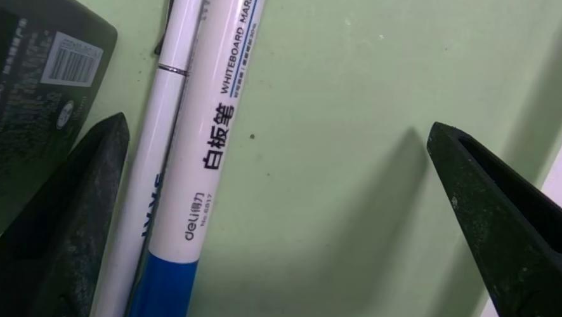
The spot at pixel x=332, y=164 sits 13 centimetres from the camera.
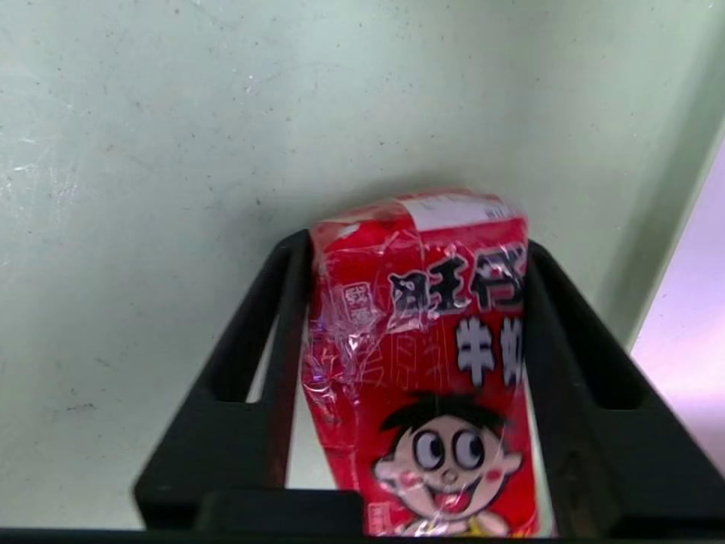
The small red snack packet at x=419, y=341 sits 11 centimetres from the camera.
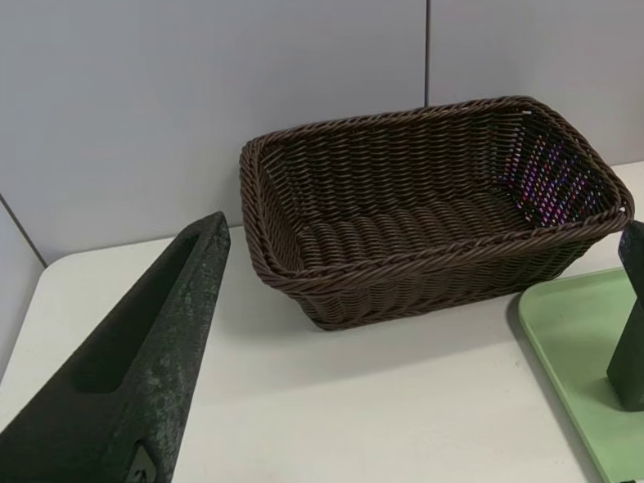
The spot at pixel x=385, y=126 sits 50 centimetres from the camera.
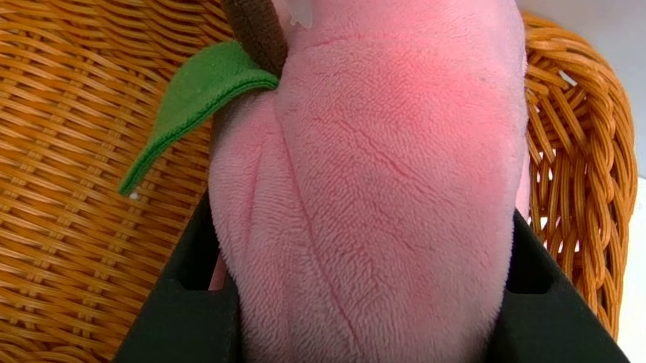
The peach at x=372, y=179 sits 7 centimetres from the camera.
